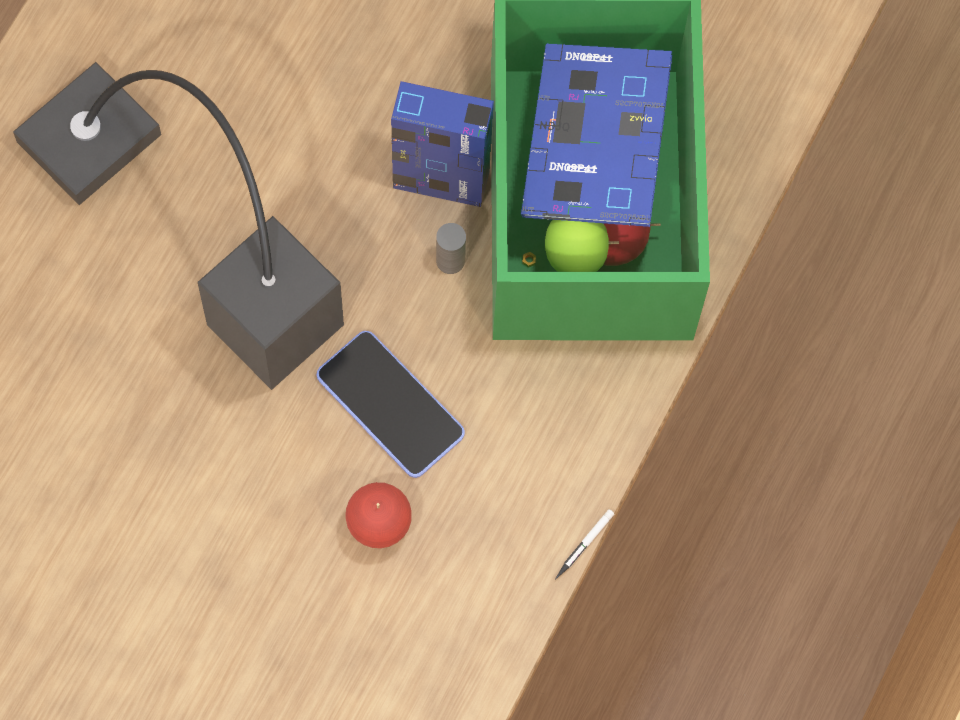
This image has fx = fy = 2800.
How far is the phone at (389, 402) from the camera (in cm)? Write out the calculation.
True size ≈ 14.9 cm
Opposite edges: (339, 350), (441, 457)
Apparent size = √((441 - 339)² + (457 - 350)²) = 148 px
Depth = focal length × true size / apparent size = 2800 × 14.9 / 148 = 281.9 cm
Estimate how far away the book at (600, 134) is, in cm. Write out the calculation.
True size ≈ 12.4 cm
Opposite edges: (534, 126), (660, 142)
Apparent size = √((660 - 534)² + (142 - 126)²) = 127 px
Depth = focal length × true size / apparent size = 2800 × 12.4 / 127 = 273.4 cm
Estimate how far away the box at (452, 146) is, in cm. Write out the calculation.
True size ≈ 10.0 cm
Opposite edges: (391, 133), (490, 154)
Apparent size = √((490 - 391)² + (154 - 133)²) = 101 px
Depth = focal length × true size / apparent size = 2800 × 10.0 / 101 = 277.2 cm
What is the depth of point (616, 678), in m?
3.630
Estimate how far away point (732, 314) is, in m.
3.791
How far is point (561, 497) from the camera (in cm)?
273.3
